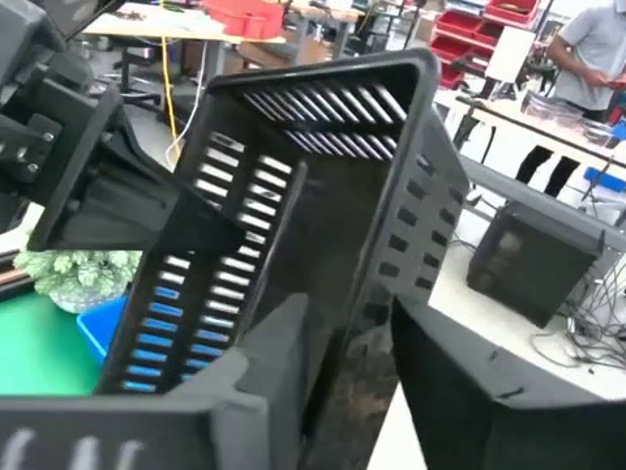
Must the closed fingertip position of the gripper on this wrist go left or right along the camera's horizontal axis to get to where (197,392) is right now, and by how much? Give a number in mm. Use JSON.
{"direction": "left", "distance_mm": 25}

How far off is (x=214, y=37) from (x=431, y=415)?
2788mm

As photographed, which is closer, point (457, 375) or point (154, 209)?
point (457, 375)

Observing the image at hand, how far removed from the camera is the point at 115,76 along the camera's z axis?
131.14 inches

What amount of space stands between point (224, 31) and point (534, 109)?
187.8 cm

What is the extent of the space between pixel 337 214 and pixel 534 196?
2233mm

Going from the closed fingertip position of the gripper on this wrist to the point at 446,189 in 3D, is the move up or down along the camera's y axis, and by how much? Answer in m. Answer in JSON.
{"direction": "up", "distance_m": 0.032}

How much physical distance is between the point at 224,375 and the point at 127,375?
12.8cm

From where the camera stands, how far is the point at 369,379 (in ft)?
0.369

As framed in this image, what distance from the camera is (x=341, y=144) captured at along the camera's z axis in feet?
0.552

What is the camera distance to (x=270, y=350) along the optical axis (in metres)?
0.072

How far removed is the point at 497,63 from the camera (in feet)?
7.454

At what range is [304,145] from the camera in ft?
0.612

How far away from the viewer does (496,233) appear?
216.1cm

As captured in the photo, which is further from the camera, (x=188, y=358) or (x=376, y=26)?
(x=376, y=26)

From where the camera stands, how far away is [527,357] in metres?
1.957

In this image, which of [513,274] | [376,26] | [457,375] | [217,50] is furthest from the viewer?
[376,26]

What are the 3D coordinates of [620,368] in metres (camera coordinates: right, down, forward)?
(1.471, 0.641, 2.019)

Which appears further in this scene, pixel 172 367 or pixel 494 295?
pixel 494 295

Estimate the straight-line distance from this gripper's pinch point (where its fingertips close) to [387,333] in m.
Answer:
0.014

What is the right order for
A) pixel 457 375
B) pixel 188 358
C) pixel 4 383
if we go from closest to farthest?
pixel 457 375
pixel 188 358
pixel 4 383

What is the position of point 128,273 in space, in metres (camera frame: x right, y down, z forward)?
(-0.220, 0.046, 0.499)

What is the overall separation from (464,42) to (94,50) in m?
3.349

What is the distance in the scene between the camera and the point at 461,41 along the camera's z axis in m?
3.738

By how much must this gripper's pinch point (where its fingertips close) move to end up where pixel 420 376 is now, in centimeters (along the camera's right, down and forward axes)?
(1.2, 0.9, -2.4)

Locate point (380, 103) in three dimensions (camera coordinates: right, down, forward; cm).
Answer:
(2.0, -4.0, 13.0)

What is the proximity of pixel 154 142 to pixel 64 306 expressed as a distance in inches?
101.61
